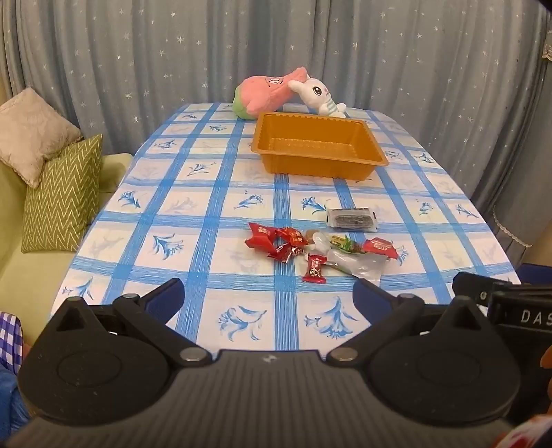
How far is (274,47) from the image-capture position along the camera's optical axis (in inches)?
32.67

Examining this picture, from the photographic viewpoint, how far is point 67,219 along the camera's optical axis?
0.701 metres

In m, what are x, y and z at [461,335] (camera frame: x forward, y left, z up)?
(0.055, -0.058, -0.036)

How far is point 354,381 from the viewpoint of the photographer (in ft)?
0.161

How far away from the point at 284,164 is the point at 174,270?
287mm

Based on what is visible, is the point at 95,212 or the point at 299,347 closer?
the point at 299,347

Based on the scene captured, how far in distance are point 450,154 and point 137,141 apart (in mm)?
1537

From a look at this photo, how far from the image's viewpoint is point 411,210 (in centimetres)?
45.1

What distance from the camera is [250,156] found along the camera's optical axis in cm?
57.2

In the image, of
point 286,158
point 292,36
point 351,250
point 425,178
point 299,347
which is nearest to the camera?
point 299,347

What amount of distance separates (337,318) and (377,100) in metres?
0.960

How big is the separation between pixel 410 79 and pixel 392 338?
3.689 feet

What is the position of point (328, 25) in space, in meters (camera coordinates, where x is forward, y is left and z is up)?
(0.720, -0.214, 0.696)

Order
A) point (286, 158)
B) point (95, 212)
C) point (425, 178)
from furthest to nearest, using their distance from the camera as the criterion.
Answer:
point (95, 212)
point (425, 178)
point (286, 158)

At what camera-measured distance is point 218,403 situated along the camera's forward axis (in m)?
0.043

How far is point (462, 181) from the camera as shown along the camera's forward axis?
1.096m

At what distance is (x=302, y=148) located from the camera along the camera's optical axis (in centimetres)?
60.2

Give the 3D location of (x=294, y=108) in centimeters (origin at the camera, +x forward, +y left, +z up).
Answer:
(84.3, -8.7, 38.6)

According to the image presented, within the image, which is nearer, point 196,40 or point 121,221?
point 121,221

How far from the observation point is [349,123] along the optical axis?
23.51 inches

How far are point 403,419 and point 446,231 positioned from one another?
0.484 meters

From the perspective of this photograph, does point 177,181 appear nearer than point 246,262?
No

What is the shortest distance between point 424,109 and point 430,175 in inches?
21.98
